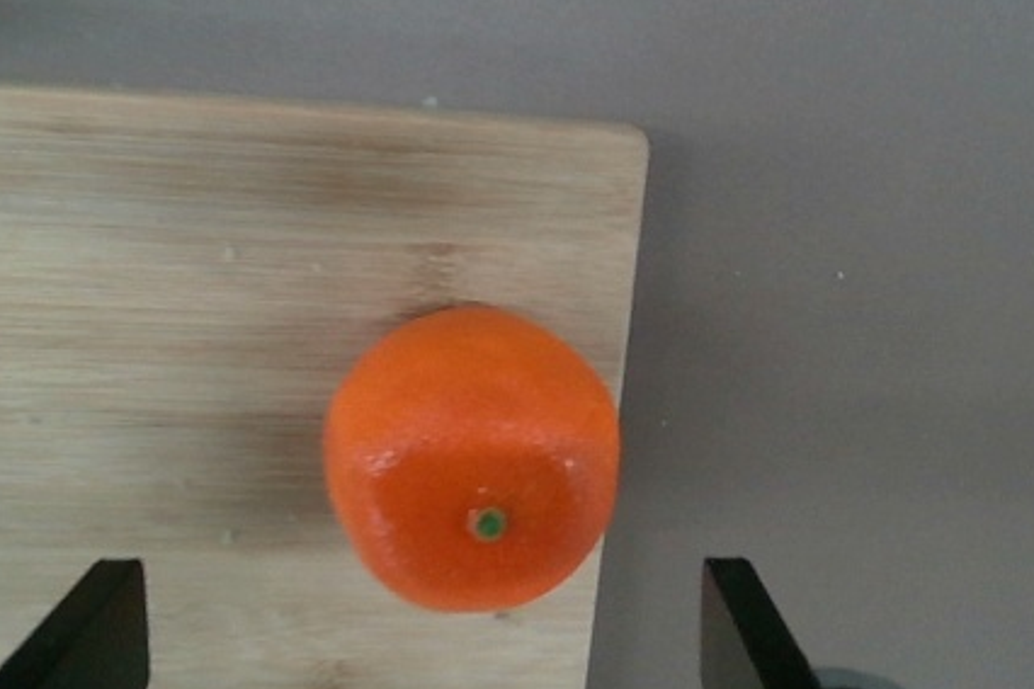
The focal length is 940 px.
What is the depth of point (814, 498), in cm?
30.4
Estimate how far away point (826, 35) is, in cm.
26.9
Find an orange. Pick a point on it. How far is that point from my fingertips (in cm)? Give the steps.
Where the fingertips would meet: at (426, 579), depth ≈ 16.4 cm
Orange: at (472, 459), depth ≈ 21.3 cm
Forward = object depth - fingertip depth = 21.3 - 16.4 = 4.9 cm
Right of the fingertips ≈ 0.7 cm
Down from the fingertips ≈ -0.9 cm
Total distance = √(forward² + right² + down²) = √(4.9² + 0.7² + (-0.9)²) = 5.0 cm
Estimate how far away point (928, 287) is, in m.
0.292
